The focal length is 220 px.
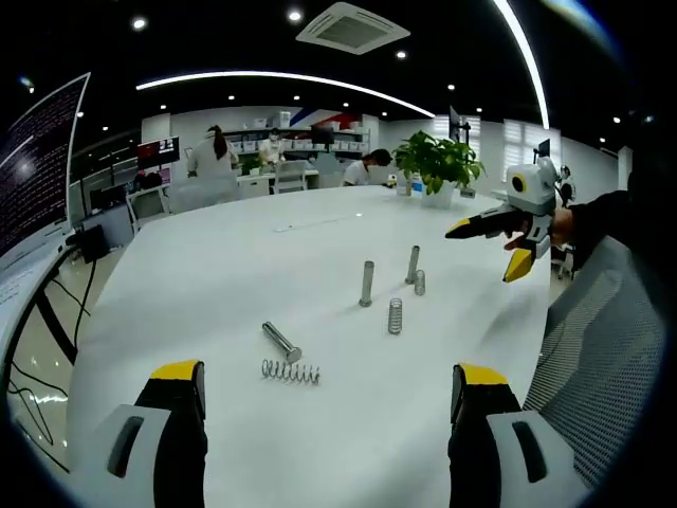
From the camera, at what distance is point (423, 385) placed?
17.5 cm

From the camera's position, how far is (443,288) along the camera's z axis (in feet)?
1.022

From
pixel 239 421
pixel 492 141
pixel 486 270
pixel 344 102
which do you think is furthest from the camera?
pixel 344 102

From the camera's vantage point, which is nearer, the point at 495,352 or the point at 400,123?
the point at 495,352

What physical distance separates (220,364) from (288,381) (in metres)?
0.075

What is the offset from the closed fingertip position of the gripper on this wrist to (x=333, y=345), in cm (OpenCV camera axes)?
(-0.3, 2.8, 10.9)

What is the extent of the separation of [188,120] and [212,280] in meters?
5.070

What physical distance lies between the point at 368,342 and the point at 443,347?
8.6cm

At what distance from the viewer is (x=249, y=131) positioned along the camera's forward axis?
3584 mm

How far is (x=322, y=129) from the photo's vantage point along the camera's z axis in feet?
12.855

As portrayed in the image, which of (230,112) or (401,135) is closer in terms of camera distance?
(230,112)

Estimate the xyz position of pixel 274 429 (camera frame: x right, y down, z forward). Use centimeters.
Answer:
(-4.8, 13.4, 14.0)

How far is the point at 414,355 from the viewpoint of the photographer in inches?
8.24

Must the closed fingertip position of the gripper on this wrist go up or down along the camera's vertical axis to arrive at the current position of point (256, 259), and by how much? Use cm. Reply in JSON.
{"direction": "up", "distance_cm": 6.4}

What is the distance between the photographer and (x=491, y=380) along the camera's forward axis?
7.1 cm

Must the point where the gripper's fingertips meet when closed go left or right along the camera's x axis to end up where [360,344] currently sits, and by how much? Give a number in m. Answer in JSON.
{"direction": "right", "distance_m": 0.025}

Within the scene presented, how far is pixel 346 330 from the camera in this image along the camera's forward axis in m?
0.244

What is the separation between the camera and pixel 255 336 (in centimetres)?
23.2

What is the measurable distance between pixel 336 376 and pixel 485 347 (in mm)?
175

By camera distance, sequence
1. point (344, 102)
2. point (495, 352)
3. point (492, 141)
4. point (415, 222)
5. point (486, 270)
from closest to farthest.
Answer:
point (495, 352) → point (486, 270) → point (415, 222) → point (492, 141) → point (344, 102)

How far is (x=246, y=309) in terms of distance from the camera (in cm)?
27.1

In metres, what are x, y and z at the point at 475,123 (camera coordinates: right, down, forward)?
(3.282, -3.228, 3.649)

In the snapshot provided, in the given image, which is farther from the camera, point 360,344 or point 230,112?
point 230,112

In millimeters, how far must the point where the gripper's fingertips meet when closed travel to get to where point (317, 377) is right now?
85

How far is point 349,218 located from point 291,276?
314mm

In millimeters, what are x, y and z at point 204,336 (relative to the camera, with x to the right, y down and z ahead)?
(-153, 87, 224)

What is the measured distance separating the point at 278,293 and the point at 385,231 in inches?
12.48
